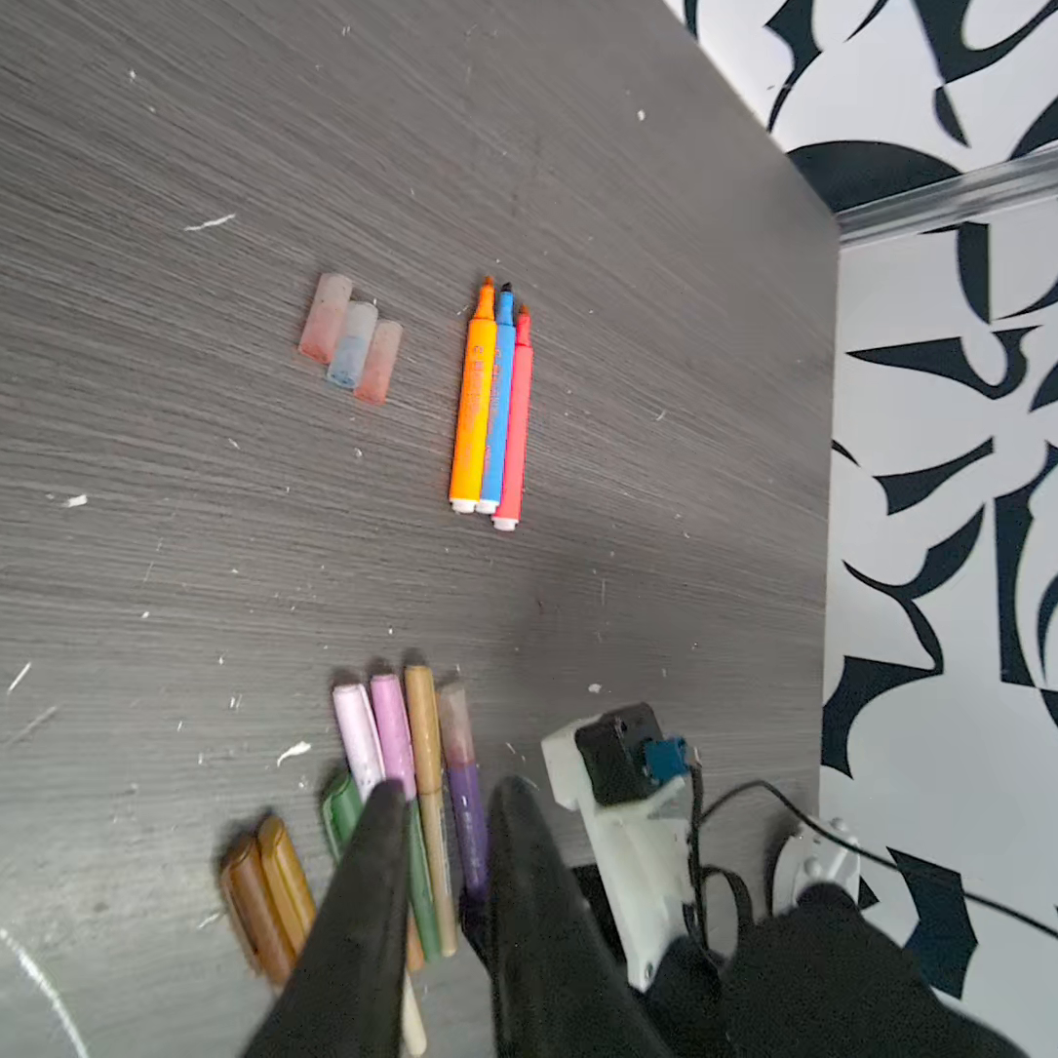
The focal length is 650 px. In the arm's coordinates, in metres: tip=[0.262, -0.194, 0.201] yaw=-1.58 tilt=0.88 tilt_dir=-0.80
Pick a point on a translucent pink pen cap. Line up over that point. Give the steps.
Translucent pink pen cap: at (385, 685)
Going straight down, the gripper lands at: (91, 644)
Gap right in the picture ≈ 0.123 m
Gap up in the picture ≈ -0.030 m
Picture right, in the arm's axes = (cos(yaw), sin(yaw)) = (cos(-1.58), sin(-1.58)) = (-0.009, -1.000)
Picture up, in the arm's axes = (-sin(yaw), cos(yaw)) = (1.000, -0.009)
Move = gap right × picture right + gap up × picture up = 0.123 × (-0.009, -1.000) + (-0.030) × (1.000, -0.009) = (-0.031, -0.123) m
Target = tip + move = (0.262, -0.194) + (-0.031, -0.123) = (0.231, -0.317) m
Distance to move = √((-0.031)² + (-0.123)²) = 0.127 m
Lined up before the move (within 0.02 m)? 0.127 ≥ 0.02, so no
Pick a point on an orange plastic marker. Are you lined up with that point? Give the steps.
Orange plastic marker: at (483, 333)
Going straight down, the gripper lands at: (91, 644)
Gap right in the picture ≈ 0.183 m
Gap up in the picture ≈ 0.138 m
Picture right, in the arm's axes = (cos(yaw), sin(yaw)) = (cos(-1.58), sin(-1.58)) = (-0.009, -1.000)
Picture up, in the arm's axes = (-sin(yaw), cos(yaw)) = (1.000, -0.009)
Move = gap right × picture right + gap up × picture up = 0.183 × (-0.009, -1.000) + 0.138 × (1.000, -0.009) = (0.136, -0.184) m
Target = tip + move = (0.262, -0.194) + (0.136, -0.184) = (0.398, -0.378) m
Distance to move = √(0.136² + (-0.184)²) = 0.229 m
Lined up (within 0.02 m)? 0.229 ≥ 0.02, so no
